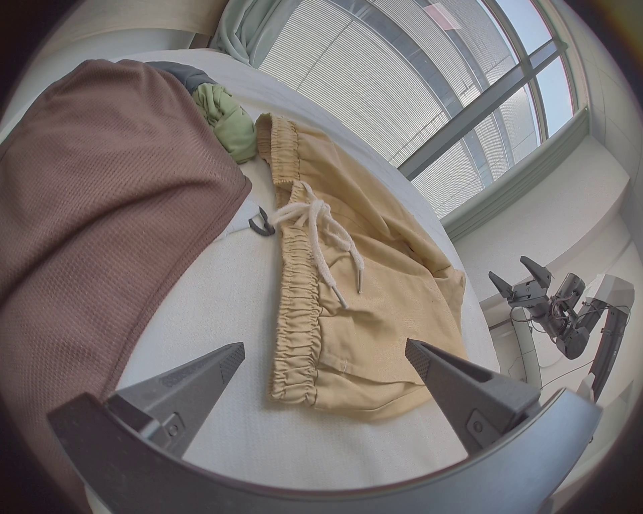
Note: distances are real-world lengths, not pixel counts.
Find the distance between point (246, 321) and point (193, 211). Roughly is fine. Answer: The Euclidean distance from point (246, 321) to point (193, 211) measures 8 centimetres.
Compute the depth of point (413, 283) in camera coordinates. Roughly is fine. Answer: In this image, the depth of point (413, 283) is roughly 25 centimetres.
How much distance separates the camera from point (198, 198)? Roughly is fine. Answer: The camera sees point (198, 198) at a depth of 9 centimetres.
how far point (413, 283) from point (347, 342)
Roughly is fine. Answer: The distance of point (413, 283) from point (347, 342) is about 18 centimetres.
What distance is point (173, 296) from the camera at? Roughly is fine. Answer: From the viewpoint of this photo, point (173, 296) is 8 centimetres away.
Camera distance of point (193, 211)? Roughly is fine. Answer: In camera coordinates, point (193, 211) has a depth of 9 centimetres.
